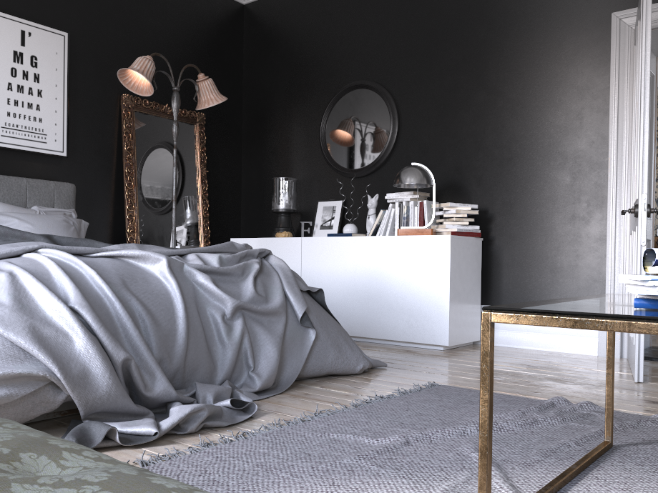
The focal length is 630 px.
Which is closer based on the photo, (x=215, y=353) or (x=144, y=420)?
(x=144, y=420)

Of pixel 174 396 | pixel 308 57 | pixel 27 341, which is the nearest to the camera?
pixel 27 341

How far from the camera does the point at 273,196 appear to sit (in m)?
6.41

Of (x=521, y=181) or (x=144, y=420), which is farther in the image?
(x=521, y=181)

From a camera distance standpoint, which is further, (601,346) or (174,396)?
(601,346)

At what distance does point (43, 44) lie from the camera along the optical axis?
528 centimetres

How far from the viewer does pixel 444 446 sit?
2.25 m

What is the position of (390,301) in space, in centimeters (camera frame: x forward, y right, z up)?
(509, 50, -44)

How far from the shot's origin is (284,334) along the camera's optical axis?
3.37 meters

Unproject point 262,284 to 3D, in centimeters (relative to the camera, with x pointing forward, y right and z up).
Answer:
(345, -36, -20)

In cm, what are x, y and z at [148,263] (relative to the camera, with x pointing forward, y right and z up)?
(305, -87, -8)

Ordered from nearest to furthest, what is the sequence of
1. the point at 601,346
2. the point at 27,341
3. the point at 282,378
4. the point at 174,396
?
the point at 27,341, the point at 174,396, the point at 282,378, the point at 601,346

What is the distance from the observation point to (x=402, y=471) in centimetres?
197

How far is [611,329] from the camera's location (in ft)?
4.22

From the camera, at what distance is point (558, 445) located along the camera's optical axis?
2.26m

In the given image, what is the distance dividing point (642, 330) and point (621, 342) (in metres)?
3.73

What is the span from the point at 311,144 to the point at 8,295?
4.41 meters

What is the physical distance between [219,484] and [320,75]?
17.2 ft

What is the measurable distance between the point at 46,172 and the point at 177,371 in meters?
3.28

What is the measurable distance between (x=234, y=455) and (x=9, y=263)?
1276mm

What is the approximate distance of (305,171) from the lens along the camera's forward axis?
21.5 feet

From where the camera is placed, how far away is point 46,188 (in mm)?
5167

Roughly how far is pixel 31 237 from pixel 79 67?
3.03 m
